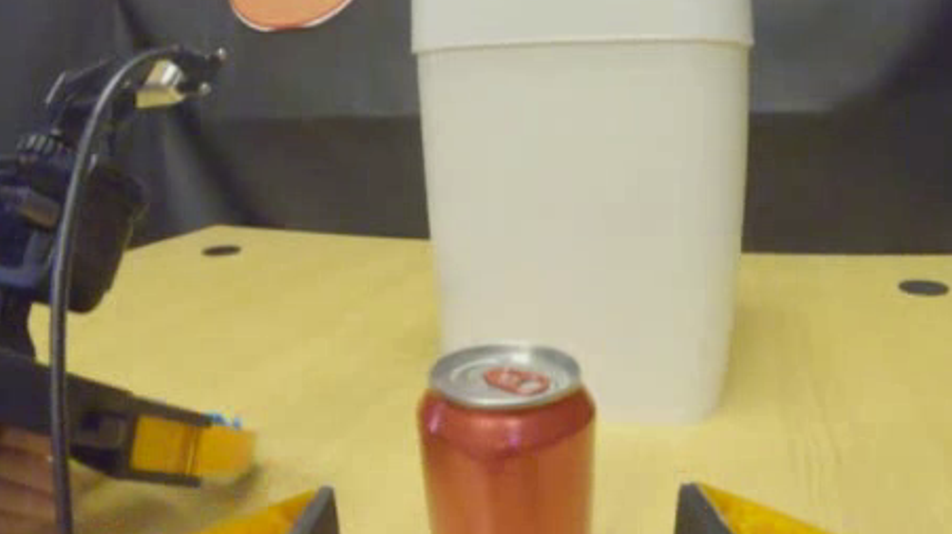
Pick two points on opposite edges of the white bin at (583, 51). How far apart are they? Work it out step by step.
Real size ≈ 18.1 cm
Opposite edges: (423, 119), (746, 119)
Size in pixels = 746 − 423 = 323 px
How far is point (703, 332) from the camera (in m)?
0.36
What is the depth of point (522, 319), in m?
0.40
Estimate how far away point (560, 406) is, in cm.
21.5
